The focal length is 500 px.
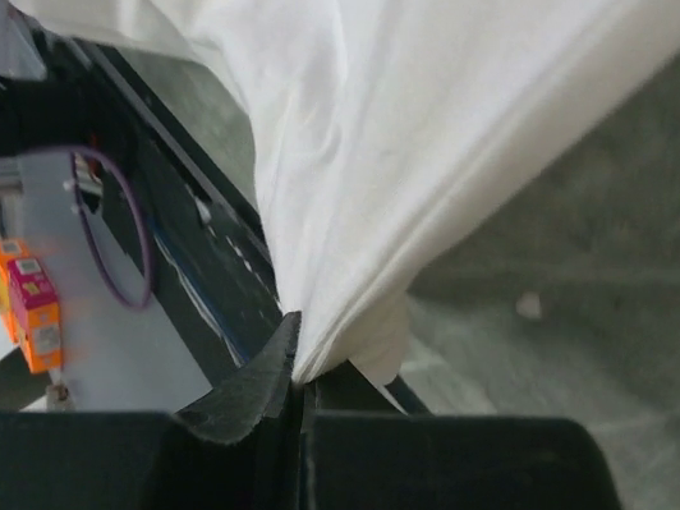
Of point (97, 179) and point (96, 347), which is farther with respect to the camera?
point (96, 347)

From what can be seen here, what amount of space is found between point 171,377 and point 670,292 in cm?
38.3

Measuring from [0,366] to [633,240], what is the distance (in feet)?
6.829

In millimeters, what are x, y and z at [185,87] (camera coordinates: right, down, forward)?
(-104, -113, 336)

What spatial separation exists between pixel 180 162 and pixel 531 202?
26.2 centimetres

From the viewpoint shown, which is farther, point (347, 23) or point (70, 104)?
point (70, 104)

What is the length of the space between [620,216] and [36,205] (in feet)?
2.416

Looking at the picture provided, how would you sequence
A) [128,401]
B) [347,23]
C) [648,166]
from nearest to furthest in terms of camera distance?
[648,166] < [347,23] < [128,401]

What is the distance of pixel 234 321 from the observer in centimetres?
33.7

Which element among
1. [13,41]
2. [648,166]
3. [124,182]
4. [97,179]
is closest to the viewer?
[648,166]

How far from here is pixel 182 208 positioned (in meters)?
0.368

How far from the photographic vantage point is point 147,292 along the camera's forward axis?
427 millimetres

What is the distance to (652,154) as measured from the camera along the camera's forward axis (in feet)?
0.484

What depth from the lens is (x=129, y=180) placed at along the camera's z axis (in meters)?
0.427

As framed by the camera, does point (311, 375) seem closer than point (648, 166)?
Yes

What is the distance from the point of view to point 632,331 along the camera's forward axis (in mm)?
159

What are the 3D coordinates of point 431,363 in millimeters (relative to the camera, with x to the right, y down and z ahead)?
(40, 48, 221)

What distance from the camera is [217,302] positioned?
349mm

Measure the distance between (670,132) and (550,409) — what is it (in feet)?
0.330

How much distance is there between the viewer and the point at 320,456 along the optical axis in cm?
3.2

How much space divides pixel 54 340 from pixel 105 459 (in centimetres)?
78.4

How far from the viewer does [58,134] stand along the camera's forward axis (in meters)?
0.432

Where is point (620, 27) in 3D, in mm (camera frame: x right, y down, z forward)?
(70, -57, 127)
